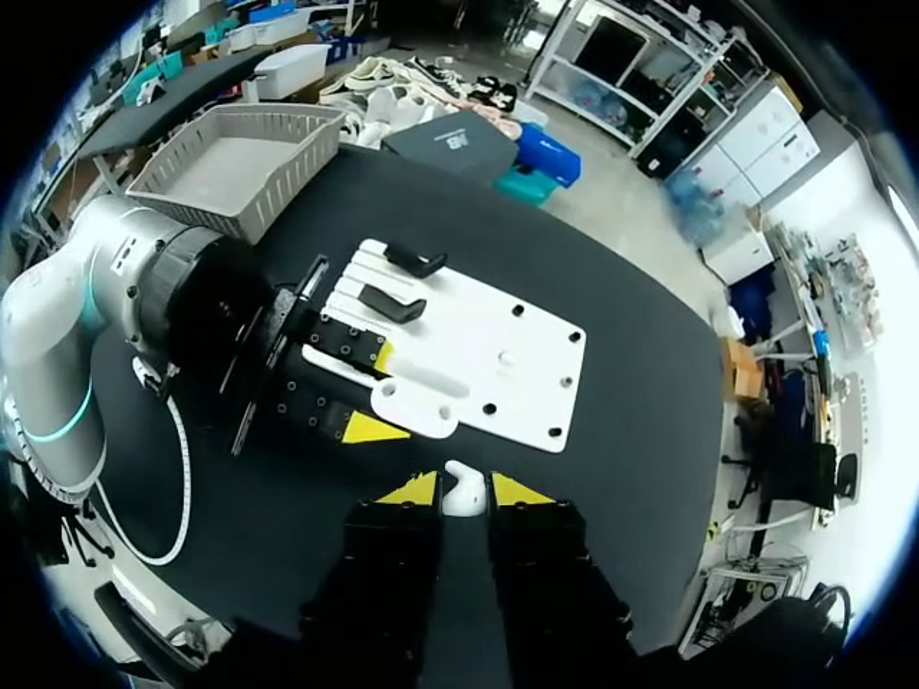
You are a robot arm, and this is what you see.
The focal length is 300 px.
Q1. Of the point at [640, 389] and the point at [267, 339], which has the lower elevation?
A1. the point at [640, 389]

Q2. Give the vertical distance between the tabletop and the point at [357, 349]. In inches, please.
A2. 5.3 inches

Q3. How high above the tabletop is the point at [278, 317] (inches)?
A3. 5.6 inches

